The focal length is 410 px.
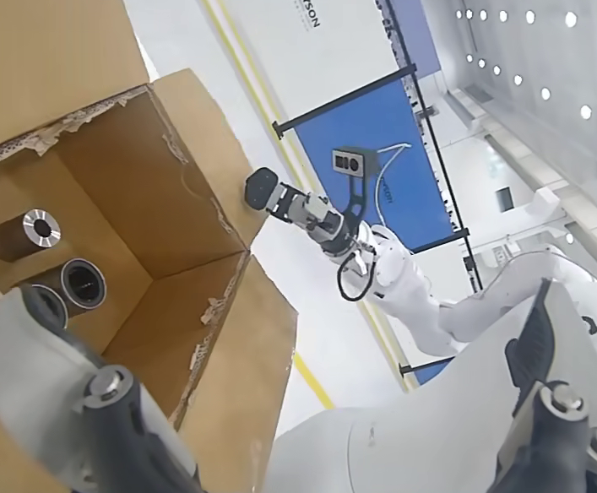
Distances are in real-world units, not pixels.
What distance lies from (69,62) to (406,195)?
126.64 inches

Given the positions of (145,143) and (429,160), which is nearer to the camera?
(145,143)

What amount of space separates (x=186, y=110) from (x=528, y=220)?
259.66 inches

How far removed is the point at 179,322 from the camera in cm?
46.5

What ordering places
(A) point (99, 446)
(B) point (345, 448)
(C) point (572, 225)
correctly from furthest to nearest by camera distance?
(C) point (572, 225), (B) point (345, 448), (A) point (99, 446)

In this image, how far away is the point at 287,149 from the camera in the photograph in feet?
11.085

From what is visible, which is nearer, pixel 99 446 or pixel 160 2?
pixel 99 446

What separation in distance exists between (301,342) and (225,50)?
6.842ft

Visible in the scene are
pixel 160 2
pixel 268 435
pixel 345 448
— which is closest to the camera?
pixel 268 435

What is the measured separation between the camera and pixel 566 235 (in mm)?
5865

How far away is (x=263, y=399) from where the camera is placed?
444 mm

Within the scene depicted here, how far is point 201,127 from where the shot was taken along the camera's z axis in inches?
20.86

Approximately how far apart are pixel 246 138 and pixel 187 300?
240.7cm

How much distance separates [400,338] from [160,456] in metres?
3.930

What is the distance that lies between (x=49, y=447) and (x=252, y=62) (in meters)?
3.324

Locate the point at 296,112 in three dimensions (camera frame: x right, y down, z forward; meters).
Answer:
(-0.010, -1.042, 3.225)

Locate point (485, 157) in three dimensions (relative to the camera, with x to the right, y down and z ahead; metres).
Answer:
(3.041, -1.461, 6.333)

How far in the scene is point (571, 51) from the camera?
212.31 inches

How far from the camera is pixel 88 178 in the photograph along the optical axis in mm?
528

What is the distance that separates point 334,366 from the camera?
2.793 metres

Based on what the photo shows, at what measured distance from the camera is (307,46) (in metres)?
2.928

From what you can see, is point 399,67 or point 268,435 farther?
point 399,67

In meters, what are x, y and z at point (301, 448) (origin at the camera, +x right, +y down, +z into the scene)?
(0.004, 0.296, 0.577)
